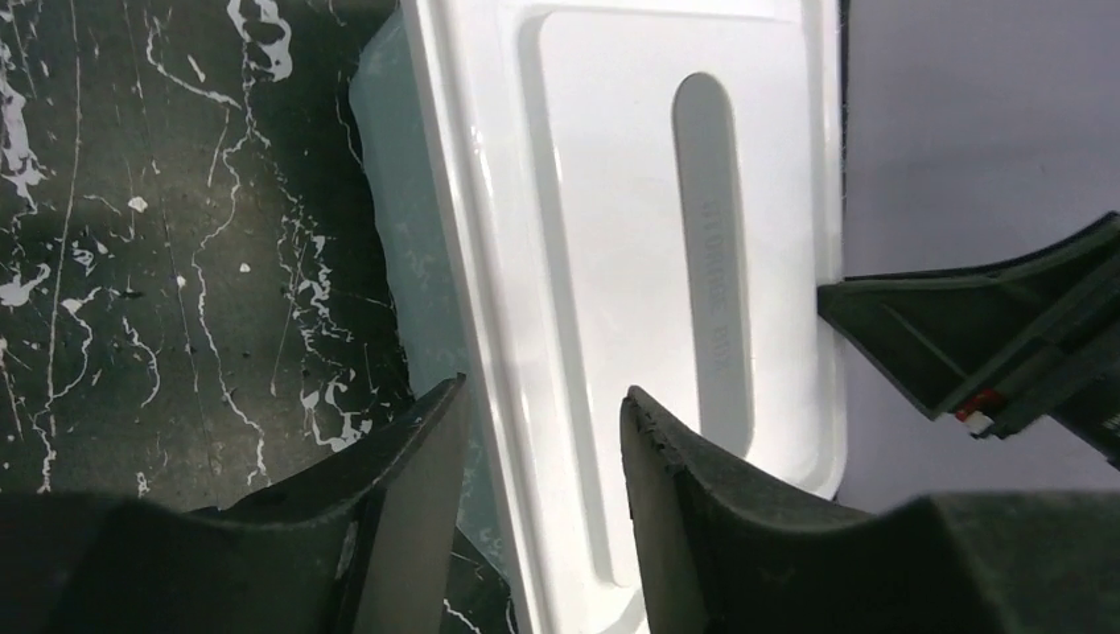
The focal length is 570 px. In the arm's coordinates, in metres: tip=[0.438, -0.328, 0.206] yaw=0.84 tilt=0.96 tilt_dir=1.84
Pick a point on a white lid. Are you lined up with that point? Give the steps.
White lid: pixel (581, 148)
Spot straight below the gripper: (470, 368)
Error right in the image ≈ 0.037 m
Error up in the image ≈ 0.069 m
Image right, in the arm's axes = (cos(yaw), sin(yaw)) = (cos(0.84), sin(0.84)) = (0.667, 0.745)
Image up, in the arm's axes = (-sin(yaw), cos(yaw)) = (-0.745, 0.667)
Move = error right * image right + error up * image up = 0.037 * (0.667, 0.745) + 0.069 * (-0.745, 0.667) = (-0.027, 0.074) m
Goal = tip + move = (0.438, -0.328) + (-0.027, 0.074) = (0.411, -0.254) m
Length of the move = sqrt((-0.027)^2 + 0.074^2) = 0.079 m
Lined up (within 0.02 m)? 0.079 >= 0.02, so no
